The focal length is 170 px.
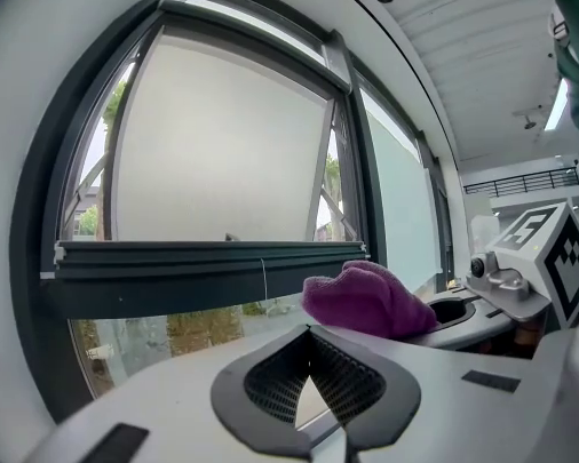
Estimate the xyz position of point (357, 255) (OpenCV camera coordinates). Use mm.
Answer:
(223, 78, 536)

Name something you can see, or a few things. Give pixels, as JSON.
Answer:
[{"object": "cloth", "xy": [366, 297]}]

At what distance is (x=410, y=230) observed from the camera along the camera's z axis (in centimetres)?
113.3

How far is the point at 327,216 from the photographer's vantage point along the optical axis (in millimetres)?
750

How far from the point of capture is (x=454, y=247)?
2008mm

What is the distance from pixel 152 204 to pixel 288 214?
480 mm

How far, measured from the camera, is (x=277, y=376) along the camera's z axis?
2.72 inches

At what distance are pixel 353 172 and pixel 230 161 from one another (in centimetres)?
44.3

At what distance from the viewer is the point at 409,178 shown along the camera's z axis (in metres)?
1.255

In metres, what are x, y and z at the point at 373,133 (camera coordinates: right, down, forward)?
(0.517, -0.634, 0.945)

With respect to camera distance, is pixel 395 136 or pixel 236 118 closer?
pixel 236 118

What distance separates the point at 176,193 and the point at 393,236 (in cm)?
107.7

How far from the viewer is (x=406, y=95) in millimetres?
1243

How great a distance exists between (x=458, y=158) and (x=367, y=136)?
346.0 cm

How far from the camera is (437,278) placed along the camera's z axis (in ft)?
5.054

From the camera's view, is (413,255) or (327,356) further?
(413,255)

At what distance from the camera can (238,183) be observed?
585mm

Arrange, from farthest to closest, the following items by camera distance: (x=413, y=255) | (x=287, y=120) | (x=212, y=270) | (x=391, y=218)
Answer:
(x=413, y=255)
(x=391, y=218)
(x=287, y=120)
(x=212, y=270)
